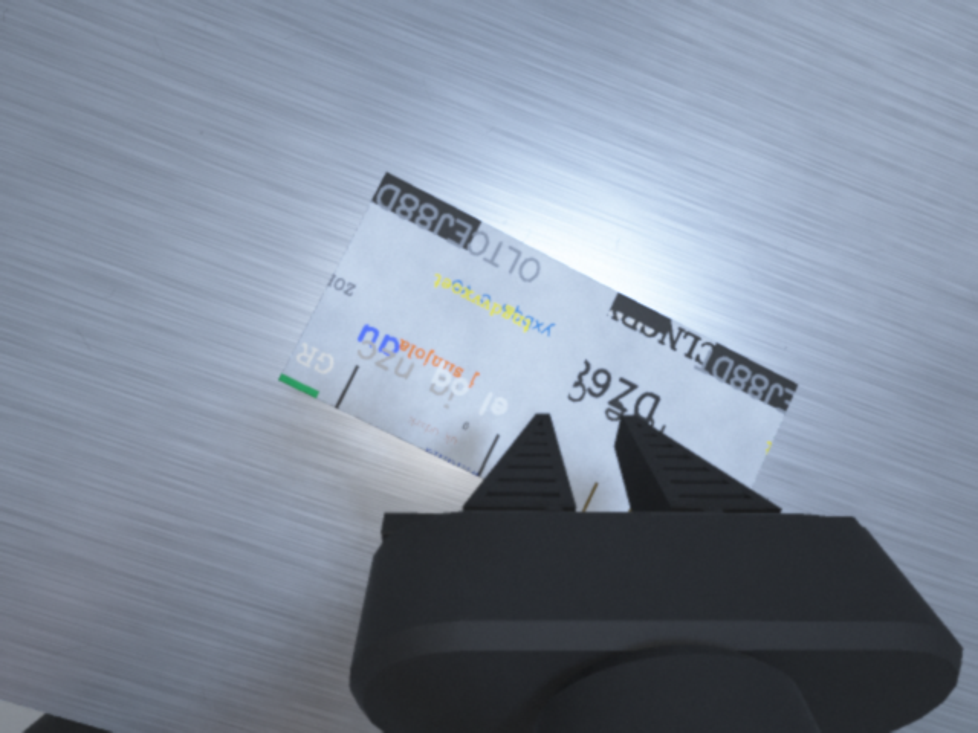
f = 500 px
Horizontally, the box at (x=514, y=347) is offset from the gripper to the left.
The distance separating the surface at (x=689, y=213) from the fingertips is 9 in.
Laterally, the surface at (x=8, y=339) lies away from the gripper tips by 12 in left.
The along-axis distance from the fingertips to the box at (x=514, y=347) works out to 3 in.
